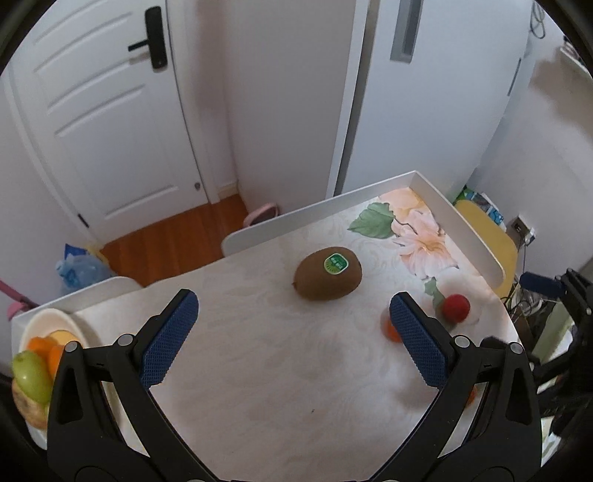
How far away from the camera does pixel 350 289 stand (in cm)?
19.5

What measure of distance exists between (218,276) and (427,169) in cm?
53.8

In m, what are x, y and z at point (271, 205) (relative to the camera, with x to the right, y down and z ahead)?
(-0.065, -0.057, 0.615)

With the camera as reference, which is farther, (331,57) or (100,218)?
(100,218)

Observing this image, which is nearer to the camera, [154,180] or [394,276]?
[394,276]

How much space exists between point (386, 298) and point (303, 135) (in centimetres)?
28.5

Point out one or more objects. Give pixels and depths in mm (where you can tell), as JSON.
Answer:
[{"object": "blue bag", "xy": [80, 269]}, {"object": "brown kiwi", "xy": [328, 273], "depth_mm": 190}]

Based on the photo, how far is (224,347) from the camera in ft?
0.577

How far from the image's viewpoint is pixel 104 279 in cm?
59.2

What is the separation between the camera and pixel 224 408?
14.1cm

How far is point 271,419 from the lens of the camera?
0.138m

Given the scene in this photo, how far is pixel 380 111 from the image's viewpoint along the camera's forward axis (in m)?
0.275

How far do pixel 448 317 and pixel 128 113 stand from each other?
44.15 inches

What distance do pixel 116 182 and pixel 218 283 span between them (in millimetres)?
1056

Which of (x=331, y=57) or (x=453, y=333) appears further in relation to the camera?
(x=331, y=57)

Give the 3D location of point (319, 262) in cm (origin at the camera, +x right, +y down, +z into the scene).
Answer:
(2.1, 3.1, 19.7)

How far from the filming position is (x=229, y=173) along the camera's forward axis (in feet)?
3.899

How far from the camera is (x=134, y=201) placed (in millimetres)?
983
